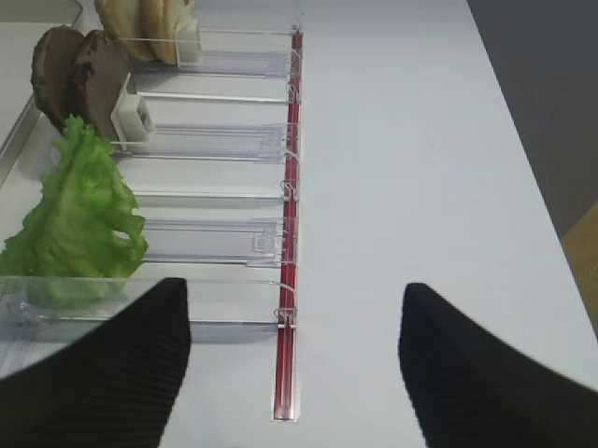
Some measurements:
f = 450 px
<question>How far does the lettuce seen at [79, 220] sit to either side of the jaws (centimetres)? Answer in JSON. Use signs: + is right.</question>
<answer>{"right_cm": -12.7}</answer>
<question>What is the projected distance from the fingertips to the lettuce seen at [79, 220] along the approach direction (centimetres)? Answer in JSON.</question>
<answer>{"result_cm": 14.1}</answer>
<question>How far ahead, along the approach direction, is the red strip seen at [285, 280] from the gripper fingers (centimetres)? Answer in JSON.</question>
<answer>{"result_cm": 17.2}</answer>
